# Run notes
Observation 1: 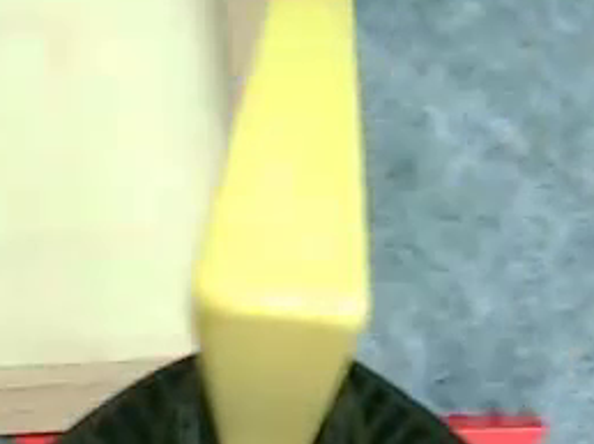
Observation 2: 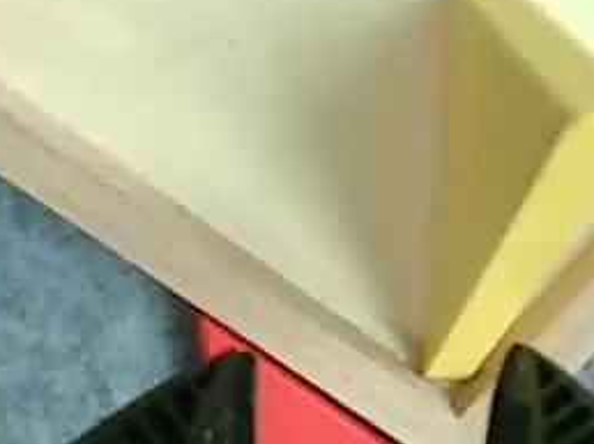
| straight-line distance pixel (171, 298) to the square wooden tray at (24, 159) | 0.033m |
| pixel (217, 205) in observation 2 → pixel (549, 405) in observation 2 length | 0.068m |
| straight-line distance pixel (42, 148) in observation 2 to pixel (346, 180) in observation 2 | 0.046m |
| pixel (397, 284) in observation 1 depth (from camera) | 0.187m |
